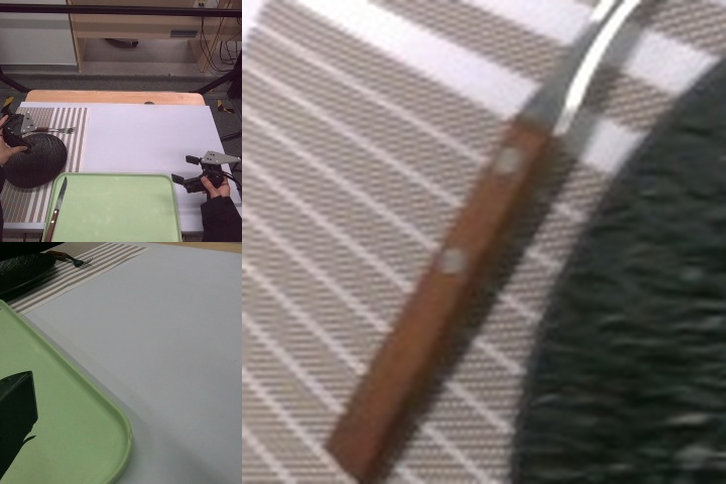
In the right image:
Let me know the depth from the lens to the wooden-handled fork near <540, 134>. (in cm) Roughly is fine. Close to 20 cm.
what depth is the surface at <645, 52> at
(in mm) Depth: 201 mm.
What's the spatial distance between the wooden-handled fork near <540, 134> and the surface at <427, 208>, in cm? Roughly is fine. About 4 cm, straight-line.
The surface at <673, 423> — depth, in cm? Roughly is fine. That's 16 cm.
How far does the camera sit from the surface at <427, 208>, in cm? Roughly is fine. It's roughly 22 cm from the lens.
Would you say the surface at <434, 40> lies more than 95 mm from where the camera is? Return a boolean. True
